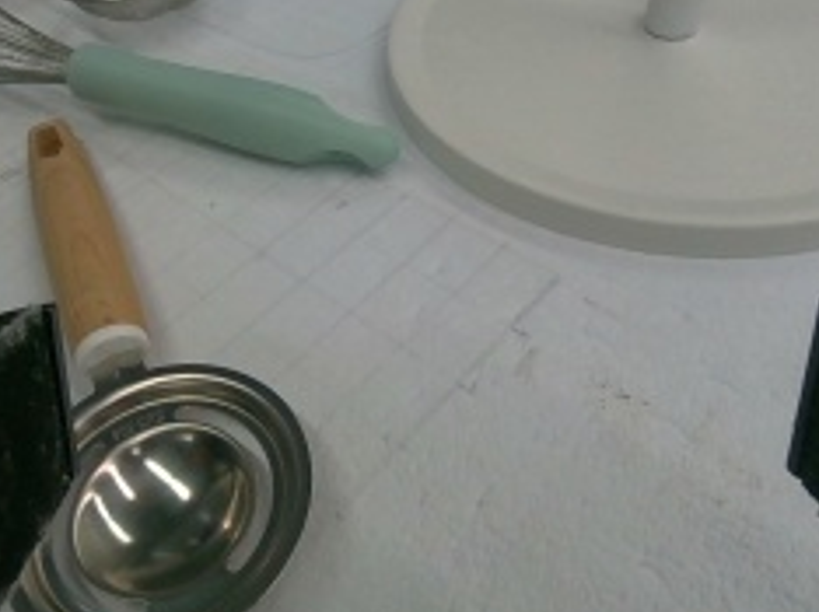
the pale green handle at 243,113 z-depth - 0.257 m.
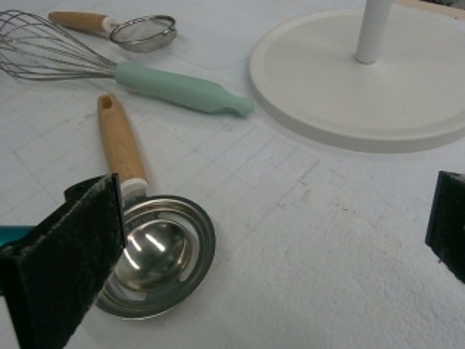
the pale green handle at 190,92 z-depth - 0.258 m.
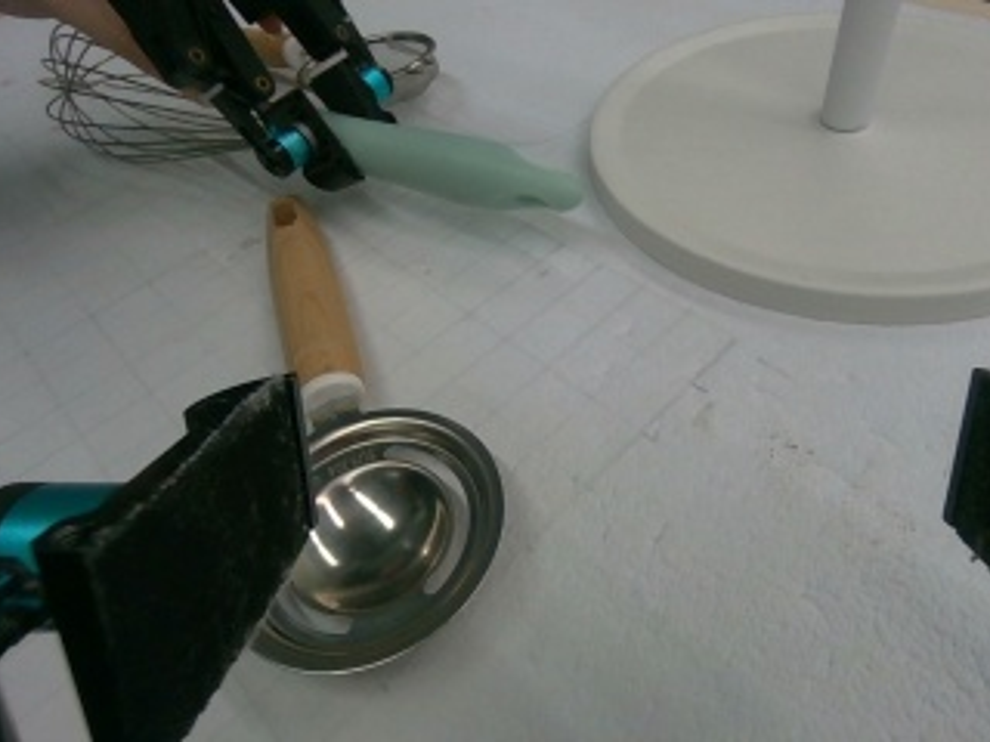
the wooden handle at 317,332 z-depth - 0.208 m.
